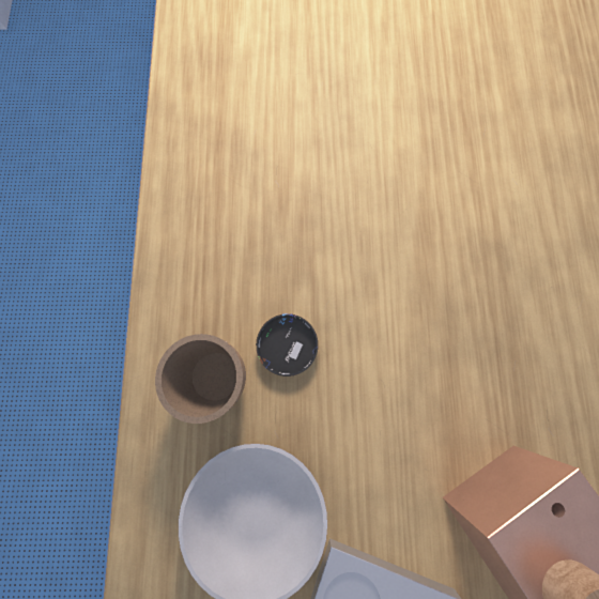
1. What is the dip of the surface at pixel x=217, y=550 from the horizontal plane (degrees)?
44 deg
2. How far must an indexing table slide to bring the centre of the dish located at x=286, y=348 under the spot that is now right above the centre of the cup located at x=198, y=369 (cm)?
7.0 cm
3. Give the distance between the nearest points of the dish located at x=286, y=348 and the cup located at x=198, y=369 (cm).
1.5 cm
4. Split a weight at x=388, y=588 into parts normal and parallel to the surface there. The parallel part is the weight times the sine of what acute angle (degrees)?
0 deg
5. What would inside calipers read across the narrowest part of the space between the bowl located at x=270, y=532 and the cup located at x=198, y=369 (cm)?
2.8 cm
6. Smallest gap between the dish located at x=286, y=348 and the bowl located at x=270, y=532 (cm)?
5.8 cm
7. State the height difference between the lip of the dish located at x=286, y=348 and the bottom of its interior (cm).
1.0 cm
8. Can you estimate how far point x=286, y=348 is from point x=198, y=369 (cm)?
8.1 cm
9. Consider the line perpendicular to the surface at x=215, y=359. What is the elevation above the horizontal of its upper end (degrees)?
89 deg
